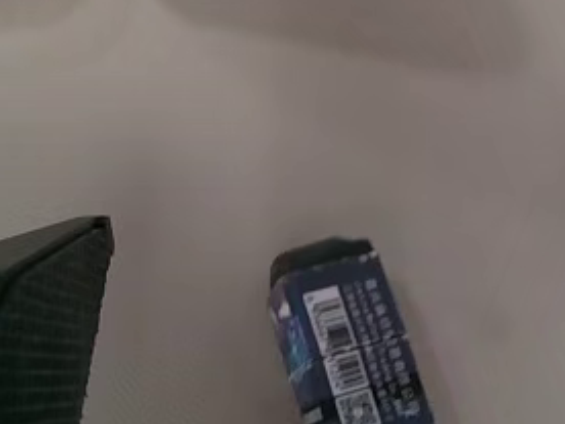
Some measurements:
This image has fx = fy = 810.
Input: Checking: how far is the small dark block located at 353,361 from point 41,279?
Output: 0.057 m.
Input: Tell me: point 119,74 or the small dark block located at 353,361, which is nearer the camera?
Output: The small dark block located at 353,361.
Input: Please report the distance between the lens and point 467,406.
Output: 0.140 m.
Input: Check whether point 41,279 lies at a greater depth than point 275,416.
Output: No.
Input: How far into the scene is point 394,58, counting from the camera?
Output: 0.164 m.
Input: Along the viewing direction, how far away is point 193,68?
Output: 0.154 m.
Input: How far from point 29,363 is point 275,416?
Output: 0.066 m.
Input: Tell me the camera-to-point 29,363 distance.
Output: 0.077 m.
